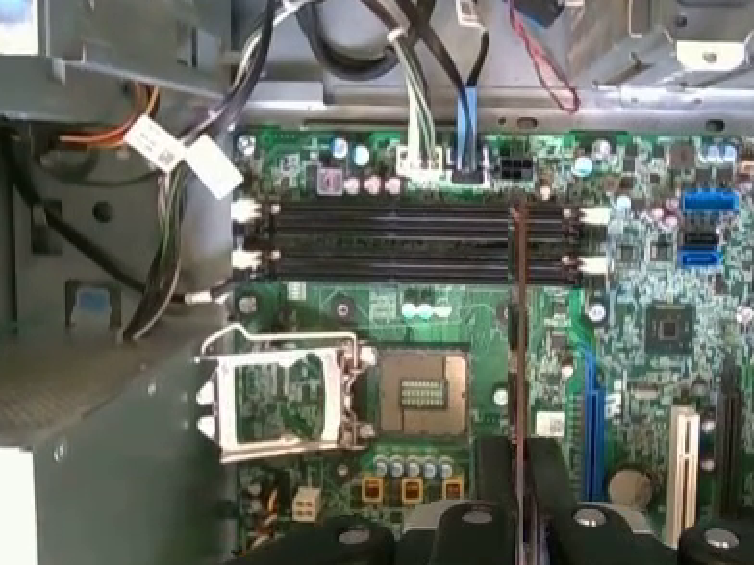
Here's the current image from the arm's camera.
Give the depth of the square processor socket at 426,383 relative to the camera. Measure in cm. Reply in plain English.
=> From the lens, the square processor socket at 426,383 is about 34.7 centimetres away.
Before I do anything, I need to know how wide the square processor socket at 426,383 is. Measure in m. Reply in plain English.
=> The width of the square processor socket at 426,383 is 0.039 metres.
